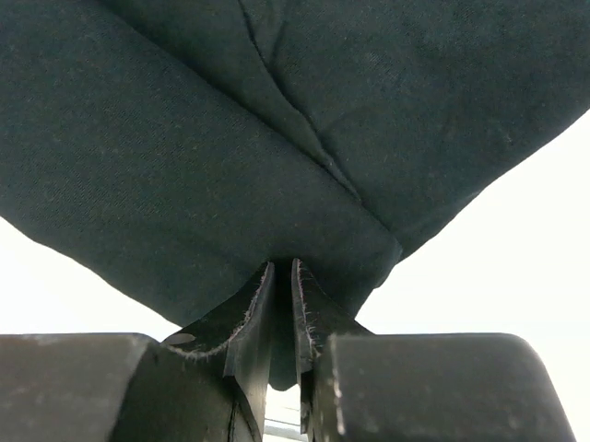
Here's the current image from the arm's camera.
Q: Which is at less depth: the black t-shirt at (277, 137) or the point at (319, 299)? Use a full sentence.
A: Measured from the camera, the closer of the black t-shirt at (277, 137) and the point at (319, 299) is the point at (319, 299).
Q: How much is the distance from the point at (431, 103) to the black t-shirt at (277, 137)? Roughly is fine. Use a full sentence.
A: In the real scene, the point at (431, 103) and the black t-shirt at (277, 137) are separated by 6 cm, point to point.
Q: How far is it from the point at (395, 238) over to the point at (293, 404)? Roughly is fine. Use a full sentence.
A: The Euclidean distance from the point at (395, 238) to the point at (293, 404) measures 13 cm.
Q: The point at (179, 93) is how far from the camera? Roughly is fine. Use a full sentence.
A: From where the picture was taken, the point at (179, 93) is about 13 cm away.
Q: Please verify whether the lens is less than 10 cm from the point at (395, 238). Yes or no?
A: no
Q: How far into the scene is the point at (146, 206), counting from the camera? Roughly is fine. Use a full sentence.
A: Along the camera's viewing axis, the point at (146, 206) is 14 cm out.
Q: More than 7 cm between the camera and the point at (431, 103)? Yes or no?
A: yes
